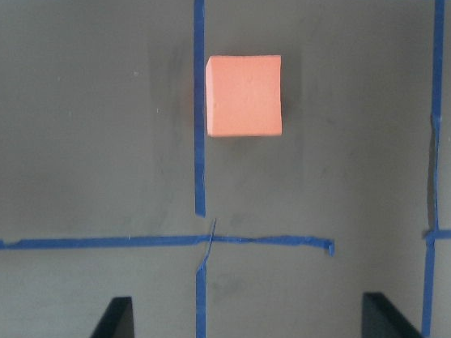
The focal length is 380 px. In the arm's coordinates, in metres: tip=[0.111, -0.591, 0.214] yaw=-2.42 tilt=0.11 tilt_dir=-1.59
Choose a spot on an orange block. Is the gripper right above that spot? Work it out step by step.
Orange block: at (243, 84)
Where the gripper would land: (216, 220)
Error right in the picture: about 0.020 m
Error up in the picture: about 0.120 m
Picture right, in the arm's axes = (cos(yaw), sin(yaw)) = (cos(-2.42), sin(-2.42)) = (-0.751, -0.661)
Picture up, in the arm's axes = (-sin(yaw), cos(yaw)) = (0.661, -0.751)
Move = error right * picture right + error up * picture up = 0.020 * (-0.751, -0.661) + 0.120 * (0.661, -0.751) = (0.064, -0.103) m
Goal = tip + move = (0.111, -0.591) + (0.064, -0.103) = (0.175, -0.694) m
Length of the move = sqrt(0.064^2 + (-0.103)^2) = 0.121 m
Lined up (within 0.02 m)? 0.121 >= 0.02, so no
